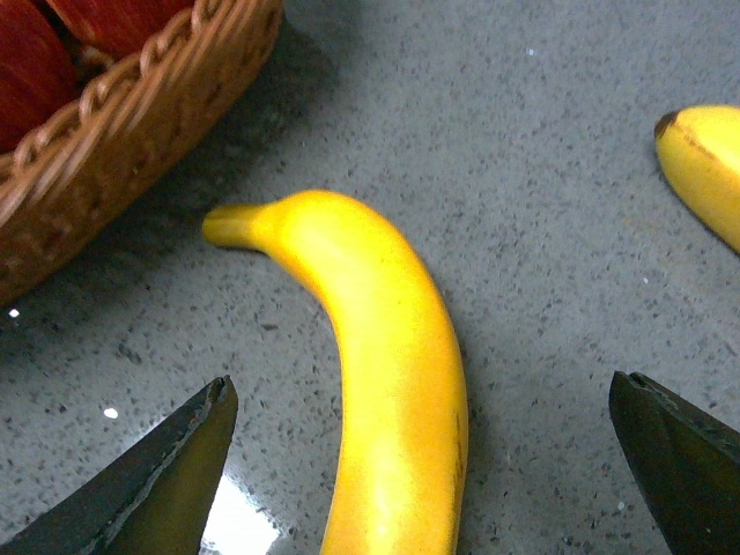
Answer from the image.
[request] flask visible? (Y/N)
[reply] N
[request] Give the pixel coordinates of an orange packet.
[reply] No orange packet visible
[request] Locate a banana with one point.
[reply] <387, 383>
